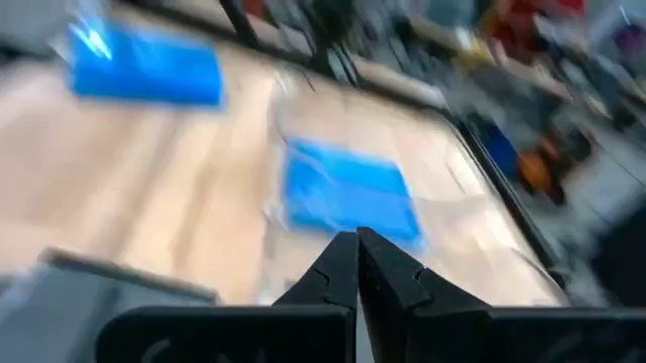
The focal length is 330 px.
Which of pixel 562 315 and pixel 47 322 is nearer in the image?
pixel 562 315

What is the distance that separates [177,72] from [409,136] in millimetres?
412

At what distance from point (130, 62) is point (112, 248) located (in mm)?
270

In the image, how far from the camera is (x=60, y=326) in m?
0.201

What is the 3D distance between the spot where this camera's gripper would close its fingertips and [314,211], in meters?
0.259

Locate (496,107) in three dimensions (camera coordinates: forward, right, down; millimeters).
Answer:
(3284, 1729, -775)

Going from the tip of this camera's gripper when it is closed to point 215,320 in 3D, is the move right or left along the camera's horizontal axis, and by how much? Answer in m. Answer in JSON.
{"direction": "left", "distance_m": 0.022}

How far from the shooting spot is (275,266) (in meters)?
0.314

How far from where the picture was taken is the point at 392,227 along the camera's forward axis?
0.395 metres

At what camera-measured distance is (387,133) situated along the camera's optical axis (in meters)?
0.602

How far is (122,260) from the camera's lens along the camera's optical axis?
262 mm

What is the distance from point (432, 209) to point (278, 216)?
0.807 ft

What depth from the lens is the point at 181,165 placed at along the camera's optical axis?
1.183ft

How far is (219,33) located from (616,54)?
4.398 metres

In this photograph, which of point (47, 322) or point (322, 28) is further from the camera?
point (322, 28)

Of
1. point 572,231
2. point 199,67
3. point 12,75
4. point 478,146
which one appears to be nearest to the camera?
point 12,75

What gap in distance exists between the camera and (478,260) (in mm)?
439

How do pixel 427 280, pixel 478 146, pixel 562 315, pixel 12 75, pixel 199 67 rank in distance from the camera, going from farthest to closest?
pixel 478 146
pixel 199 67
pixel 12 75
pixel 427 280
pixel 562 315

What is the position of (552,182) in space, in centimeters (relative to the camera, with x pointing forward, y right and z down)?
(266.6, 187.4, -1.5)

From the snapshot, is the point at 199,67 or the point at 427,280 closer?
the point at 427,280

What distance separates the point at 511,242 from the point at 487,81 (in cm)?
328.0

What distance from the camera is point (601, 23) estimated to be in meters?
3.441

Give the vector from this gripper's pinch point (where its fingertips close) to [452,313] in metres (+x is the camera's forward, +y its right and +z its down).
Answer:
(-0.065, 0.007, -0.001)

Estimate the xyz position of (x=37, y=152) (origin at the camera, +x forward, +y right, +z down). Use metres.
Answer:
(0.306, -0.273, -0.029)

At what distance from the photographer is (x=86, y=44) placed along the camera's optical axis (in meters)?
0.408

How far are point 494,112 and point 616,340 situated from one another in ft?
12.045

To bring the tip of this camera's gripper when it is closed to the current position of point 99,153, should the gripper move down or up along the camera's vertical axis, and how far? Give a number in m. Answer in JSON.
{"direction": "up", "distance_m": 0.049}
